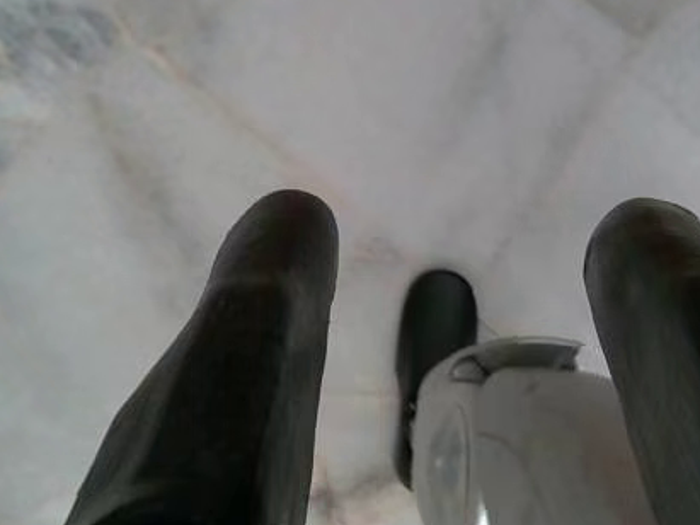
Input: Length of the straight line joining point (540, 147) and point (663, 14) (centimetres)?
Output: 17.1
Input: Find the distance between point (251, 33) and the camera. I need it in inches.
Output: 25.2
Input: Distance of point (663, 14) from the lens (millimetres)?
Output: 602
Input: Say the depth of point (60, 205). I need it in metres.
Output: 0.666
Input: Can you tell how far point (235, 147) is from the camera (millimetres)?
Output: 645
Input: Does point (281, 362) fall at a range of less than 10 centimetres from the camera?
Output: Yes.
